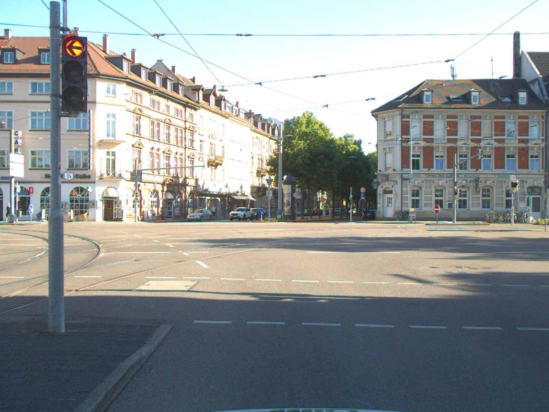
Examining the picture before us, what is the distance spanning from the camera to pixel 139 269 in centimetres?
1216

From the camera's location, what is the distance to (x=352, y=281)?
35.4ft

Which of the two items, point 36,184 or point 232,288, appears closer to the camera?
point 232,288

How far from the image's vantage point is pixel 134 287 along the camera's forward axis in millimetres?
9471

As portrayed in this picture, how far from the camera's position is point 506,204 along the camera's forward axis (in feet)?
190

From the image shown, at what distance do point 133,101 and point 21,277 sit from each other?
52.1 m

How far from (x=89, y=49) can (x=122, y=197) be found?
5457 centimetres

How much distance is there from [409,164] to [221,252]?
1758 inches

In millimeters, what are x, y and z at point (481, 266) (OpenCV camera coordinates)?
(5169, 1430, 13731)

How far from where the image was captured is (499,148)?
57.7 meters

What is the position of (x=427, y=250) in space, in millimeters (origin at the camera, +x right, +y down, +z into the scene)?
(4902, 1352, 17684)

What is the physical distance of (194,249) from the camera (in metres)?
17.3

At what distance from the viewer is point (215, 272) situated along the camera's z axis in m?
11.6

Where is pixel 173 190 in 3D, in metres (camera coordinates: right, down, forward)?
(-12.72, -1.83, 69.74)

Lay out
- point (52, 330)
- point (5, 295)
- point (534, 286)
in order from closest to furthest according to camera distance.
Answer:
point (52, 330), point (5, 295), point (534, 286)

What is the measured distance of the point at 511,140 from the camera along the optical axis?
2266 inches

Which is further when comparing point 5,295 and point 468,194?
point 468,194

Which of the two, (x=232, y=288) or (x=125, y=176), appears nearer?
(x=232, y=288)

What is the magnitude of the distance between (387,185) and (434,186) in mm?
4883

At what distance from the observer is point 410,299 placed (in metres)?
8.88

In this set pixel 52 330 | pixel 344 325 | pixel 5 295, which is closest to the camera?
pixel 52 330

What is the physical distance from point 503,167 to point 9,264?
53982 millimetres

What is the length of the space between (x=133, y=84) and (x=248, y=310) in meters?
56.6
